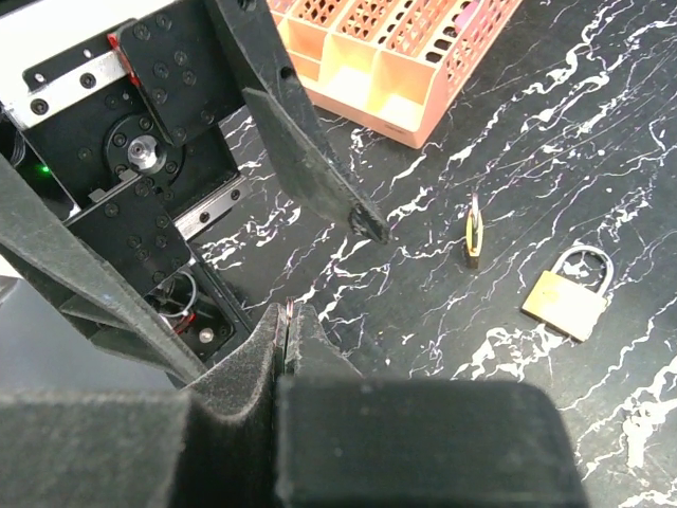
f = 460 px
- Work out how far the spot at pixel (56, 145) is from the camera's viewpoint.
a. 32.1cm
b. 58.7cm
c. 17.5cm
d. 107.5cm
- c.
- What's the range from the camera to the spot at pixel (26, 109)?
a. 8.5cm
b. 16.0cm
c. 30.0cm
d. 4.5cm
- b.
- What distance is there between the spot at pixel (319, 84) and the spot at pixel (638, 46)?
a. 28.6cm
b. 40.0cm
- b.
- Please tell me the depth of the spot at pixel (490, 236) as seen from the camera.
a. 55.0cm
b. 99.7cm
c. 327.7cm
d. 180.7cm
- a.
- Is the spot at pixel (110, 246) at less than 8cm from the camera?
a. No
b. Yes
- a.
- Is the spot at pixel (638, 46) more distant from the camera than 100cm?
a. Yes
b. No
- b.
